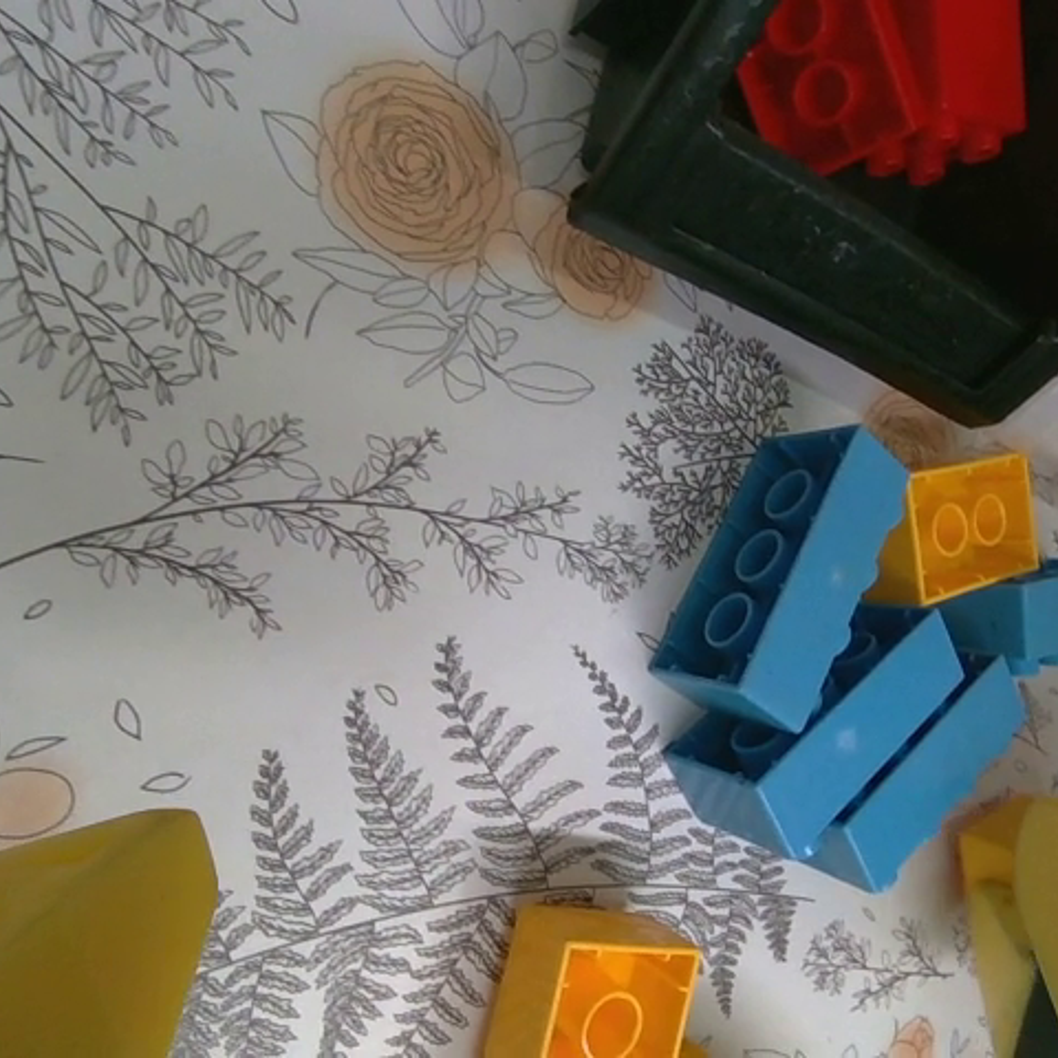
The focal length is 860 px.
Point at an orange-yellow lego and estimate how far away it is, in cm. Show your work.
Location: (964, 538)
Edges: (935, 471), (960, 594)
Span in the image = √((960 - 935)² + (594 - 471)²) = 126 px
True span ≈ 3.1 cm
Depth = focal length · true span / span in the image = 860 · 3.1 / 126 = 21.2 cm
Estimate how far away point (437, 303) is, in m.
0.17
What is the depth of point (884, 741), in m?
0.18
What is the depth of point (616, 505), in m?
0.19
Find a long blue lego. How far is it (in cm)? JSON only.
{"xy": [761, 783], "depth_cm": 16.6}
